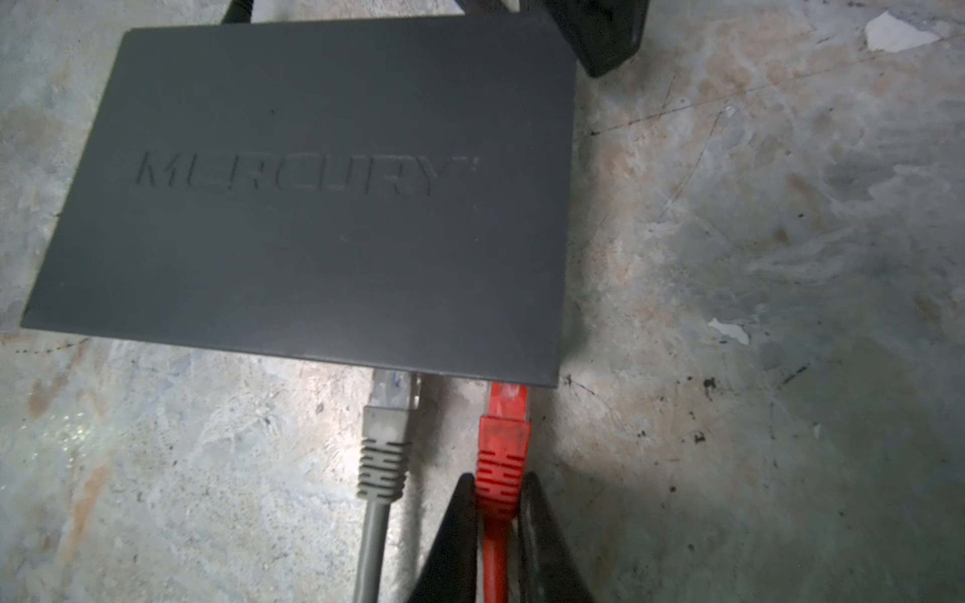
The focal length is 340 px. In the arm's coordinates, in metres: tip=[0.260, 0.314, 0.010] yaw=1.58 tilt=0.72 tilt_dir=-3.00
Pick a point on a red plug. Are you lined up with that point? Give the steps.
Red plug: at (504, 425)
Where the gripper would land, going straight down: (492, 490)
Gap right in the picture ≈ 0.004 m
Gap up in the picture ≈ 0.017 m
Picture right, in the arm's axes = (cos(yaw), sin(yaw)) = (cos(1.58), sin(1.58)) = (-0.009, 1.000)
Picture up, in the arm's axes = (-sin(yaw), cos(yaw)) = (-1.000, -0.009)
Move = gap right × picture right + gap up × picture up = 0.004 × (-0.009, 1.000) + 0.017 × (-1.000, -0.009) = (-0.017, 0.004) m
Goal = tip + move = (0.260, 0.314) + (-0.017, 0.004) = (0.243, 0.318) m
Distance to move = √((-0.017)² + 0.004²) = 0.017 m
Lined up (within 0.02 m)? 0.017 < 0.02, so yes
